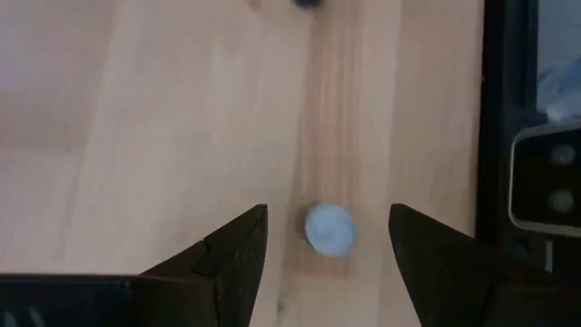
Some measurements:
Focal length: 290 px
(1) what depth is pixel [147, 203] at
In cm, please.
Solution: 13.5
(2) How far does pixel [278, 57] sit from pixel [508, 120] in cm?
Solution: 12.7
(3) What is the distance between the camera and pixel [508, 120] in cm?
Solution: 15.5
(4) More than 7 centimetres between the camera and pixel [464, 62]?
Solution: Yes
(5) Say the depth of pixel [255, 14]. In cm, please.
Solution: 15.2
